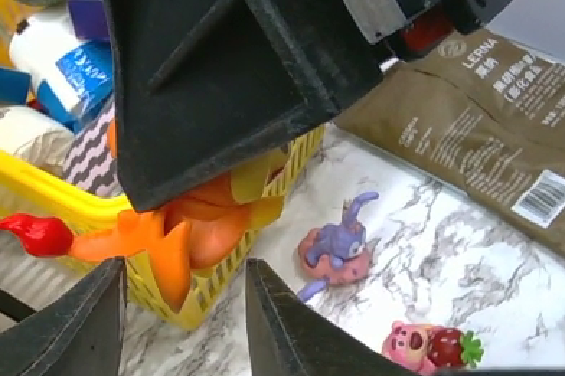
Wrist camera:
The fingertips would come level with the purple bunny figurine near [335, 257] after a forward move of 18.7 cm.
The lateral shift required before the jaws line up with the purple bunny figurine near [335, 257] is 11.3 cm right.
